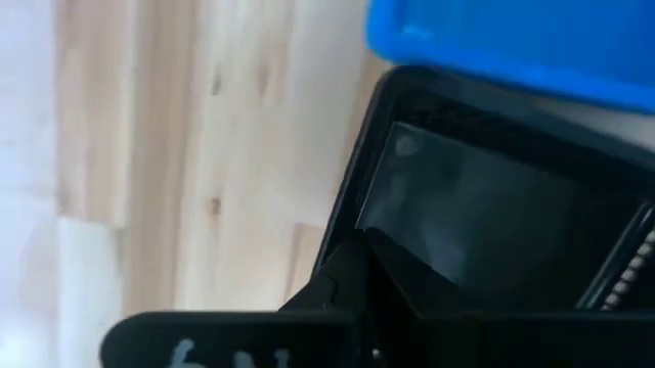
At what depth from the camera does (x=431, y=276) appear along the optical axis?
0.233 feet

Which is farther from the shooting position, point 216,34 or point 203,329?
point 216,34

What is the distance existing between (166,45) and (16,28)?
0.275ft

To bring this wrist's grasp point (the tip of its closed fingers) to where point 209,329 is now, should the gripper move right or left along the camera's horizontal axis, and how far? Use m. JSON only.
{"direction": "left", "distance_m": 0.023}

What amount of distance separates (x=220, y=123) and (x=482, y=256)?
0.180 m

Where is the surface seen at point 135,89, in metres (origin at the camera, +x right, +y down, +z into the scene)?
(-0.117, -0.058, 0.196)

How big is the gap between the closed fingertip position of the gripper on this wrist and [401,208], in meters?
0.096

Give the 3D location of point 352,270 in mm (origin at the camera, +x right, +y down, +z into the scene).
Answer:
(4, 19, 73)

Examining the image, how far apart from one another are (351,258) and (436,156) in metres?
0.128

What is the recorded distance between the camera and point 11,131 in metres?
0.203

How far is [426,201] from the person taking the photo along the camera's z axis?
7.77 inches

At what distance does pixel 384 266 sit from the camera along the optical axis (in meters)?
0.078

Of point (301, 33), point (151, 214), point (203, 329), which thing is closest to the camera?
point (203, 329)

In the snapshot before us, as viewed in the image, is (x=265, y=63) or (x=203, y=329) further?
(x=265, y=63)

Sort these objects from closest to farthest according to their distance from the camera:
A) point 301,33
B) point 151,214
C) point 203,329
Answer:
point 203,329
point 301,33
point 151,214

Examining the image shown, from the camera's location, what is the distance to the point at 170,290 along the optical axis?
0.235 meters

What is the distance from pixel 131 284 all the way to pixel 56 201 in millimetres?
73

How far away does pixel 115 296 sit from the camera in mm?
236

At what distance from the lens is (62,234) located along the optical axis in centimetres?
22.2

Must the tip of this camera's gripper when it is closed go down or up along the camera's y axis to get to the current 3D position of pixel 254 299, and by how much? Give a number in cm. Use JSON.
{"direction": "down", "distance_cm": 6.2}

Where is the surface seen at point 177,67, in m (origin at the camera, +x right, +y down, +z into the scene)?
(-0.091, -0.069, 0.193)

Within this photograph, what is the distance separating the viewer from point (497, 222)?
19.6cm

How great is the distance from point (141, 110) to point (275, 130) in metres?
0.082

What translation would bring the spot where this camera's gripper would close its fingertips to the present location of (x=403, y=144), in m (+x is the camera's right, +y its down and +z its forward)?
(0.030, -0.043, 0.081)

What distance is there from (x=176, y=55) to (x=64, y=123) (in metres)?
0.084

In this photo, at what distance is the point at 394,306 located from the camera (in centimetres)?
7.2
